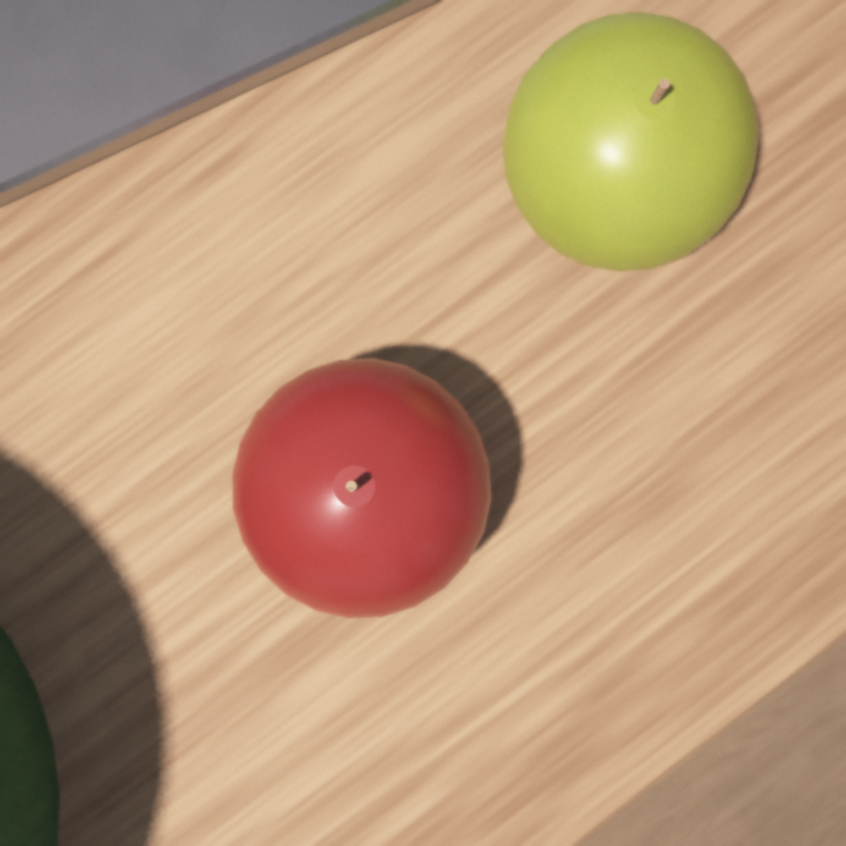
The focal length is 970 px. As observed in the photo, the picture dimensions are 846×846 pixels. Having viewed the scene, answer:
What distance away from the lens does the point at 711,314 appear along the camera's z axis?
312 millimetres

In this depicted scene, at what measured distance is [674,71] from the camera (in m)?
0.251

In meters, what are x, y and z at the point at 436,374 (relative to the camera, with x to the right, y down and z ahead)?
(0.004, -0.016, 0.311)

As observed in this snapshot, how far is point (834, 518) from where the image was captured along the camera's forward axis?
308 millimetres

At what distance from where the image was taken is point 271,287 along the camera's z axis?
1.027ft

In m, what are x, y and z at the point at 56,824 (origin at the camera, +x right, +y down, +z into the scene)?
(-0.112, 0.123, 0.299)

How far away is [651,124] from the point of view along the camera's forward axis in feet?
0.817

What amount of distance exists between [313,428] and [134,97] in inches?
5.28

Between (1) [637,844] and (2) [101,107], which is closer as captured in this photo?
(2) [101,107]

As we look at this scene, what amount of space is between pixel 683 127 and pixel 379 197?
10.4cm

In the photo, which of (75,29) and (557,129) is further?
(75,29)

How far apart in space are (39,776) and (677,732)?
0.193 m

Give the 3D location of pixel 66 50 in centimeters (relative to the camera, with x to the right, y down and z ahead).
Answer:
(-11.2, -11.7, 30.6)

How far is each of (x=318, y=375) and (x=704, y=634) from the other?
0.148 metres

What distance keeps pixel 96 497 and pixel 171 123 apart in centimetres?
12.2

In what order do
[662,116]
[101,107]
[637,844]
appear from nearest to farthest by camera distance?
[662,116], [101,107], [637,844]

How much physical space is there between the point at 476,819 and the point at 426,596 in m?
0.086

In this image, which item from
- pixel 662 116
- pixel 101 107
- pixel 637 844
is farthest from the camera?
pixel 637 844

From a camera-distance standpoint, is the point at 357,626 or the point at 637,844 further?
the point at 637,844

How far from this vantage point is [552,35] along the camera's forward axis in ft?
1.046

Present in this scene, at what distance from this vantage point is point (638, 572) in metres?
0.307

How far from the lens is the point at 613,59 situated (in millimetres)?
252

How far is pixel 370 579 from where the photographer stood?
0.810 ft
